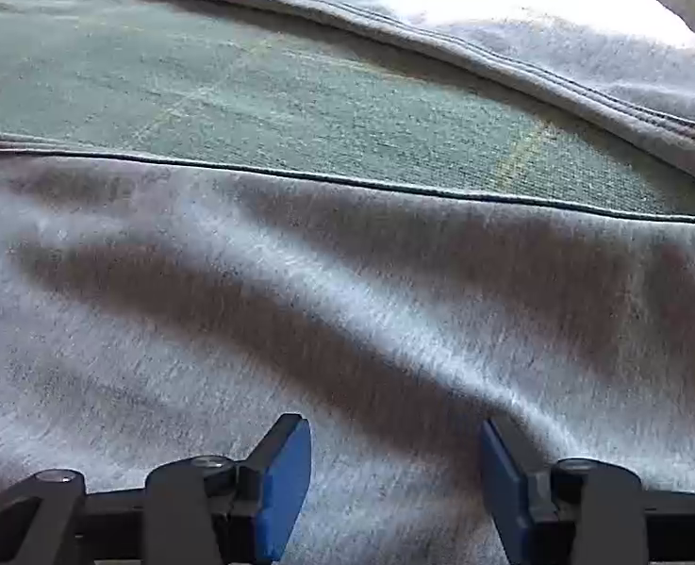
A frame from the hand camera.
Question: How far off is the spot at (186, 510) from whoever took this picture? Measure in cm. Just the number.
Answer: 8.3

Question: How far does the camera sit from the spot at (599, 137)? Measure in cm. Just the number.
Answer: 24.1

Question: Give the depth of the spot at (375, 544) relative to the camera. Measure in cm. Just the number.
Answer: 15.2

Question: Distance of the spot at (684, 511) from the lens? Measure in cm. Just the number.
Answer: 8.1

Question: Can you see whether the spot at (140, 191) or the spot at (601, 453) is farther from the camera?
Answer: spot at (140, 191)

